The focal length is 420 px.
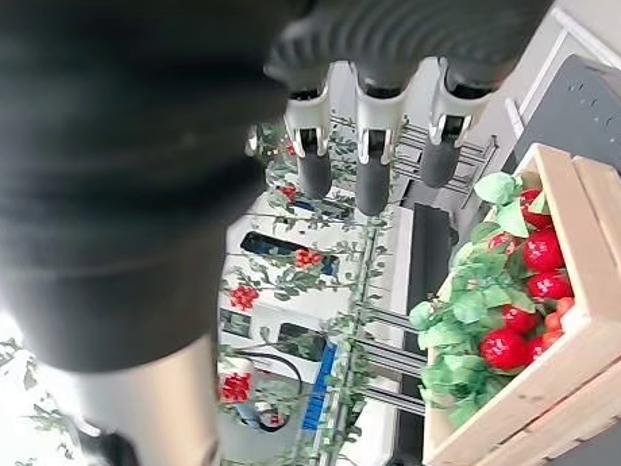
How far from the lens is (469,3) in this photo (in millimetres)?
82

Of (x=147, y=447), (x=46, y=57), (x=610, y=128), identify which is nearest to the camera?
(x=46, y=57)

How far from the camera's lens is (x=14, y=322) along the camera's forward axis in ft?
0.22

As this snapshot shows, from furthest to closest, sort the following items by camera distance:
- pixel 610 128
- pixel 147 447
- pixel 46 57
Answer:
1. pixel 610 128
2. pixel 147 447
3. pixel 46 57

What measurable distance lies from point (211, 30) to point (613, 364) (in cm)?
47.3

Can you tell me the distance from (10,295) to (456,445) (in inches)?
22.50

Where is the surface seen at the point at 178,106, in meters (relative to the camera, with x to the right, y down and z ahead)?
(-0.016, -0.016, 0.056)

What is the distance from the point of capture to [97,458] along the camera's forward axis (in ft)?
0.24

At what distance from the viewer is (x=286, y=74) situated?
0.12 m

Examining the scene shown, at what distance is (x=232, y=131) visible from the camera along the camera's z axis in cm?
6.4

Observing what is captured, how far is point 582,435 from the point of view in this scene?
0.45m

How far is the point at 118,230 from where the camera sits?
5.9 cm

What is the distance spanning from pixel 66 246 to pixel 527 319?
21.64 inches

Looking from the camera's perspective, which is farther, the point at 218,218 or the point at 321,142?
the point at 321,142

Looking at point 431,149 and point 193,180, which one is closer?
point 193,180

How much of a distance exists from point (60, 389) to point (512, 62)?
115mm

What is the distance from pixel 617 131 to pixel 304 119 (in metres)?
0.62

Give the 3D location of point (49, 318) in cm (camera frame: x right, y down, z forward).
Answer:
(-3.9, 1.3, 6.3)

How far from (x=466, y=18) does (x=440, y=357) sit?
1.773 feet

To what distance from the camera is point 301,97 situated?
0.494ft

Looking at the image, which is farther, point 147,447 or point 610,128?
point 610,128

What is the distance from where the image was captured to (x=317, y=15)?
0.257 feet

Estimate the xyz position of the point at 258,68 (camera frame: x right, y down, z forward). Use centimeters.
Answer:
(-0.7, -2.3, 6.4)
